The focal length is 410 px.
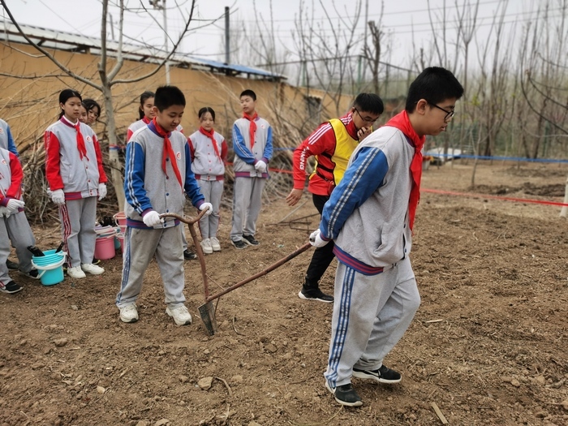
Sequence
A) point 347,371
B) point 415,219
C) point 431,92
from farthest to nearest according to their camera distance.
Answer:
point 415,219, point 347,371, point 431,92

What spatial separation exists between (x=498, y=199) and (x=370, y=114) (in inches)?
232

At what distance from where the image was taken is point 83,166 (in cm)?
397

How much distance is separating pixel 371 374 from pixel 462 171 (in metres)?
12.2

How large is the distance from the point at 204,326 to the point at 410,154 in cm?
203

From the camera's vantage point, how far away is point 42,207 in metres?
6.05

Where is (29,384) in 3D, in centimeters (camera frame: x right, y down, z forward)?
(-149, 100, 241)

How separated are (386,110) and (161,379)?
14207mm

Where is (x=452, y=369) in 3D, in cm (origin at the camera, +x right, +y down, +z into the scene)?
(107, 99, 261)

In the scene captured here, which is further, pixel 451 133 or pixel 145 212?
pixel 451 133

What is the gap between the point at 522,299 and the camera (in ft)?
11.5

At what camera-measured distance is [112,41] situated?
9.61 m

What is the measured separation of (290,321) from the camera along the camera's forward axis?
3.23 metres

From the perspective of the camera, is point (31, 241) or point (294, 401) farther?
point (31, 241)

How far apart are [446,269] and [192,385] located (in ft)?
9.52

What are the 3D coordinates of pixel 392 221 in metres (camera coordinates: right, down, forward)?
(0.51, 0.04, 1.95)

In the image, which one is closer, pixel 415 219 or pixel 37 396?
pixel 37 396

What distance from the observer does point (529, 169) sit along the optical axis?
1335 cm

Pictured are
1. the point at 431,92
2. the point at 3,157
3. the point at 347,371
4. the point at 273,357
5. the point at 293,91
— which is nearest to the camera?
the point at 431,92

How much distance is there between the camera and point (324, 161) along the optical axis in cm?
349

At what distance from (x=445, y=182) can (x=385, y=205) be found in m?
9.38

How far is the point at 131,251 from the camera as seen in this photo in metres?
3.03

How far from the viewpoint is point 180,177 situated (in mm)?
3025
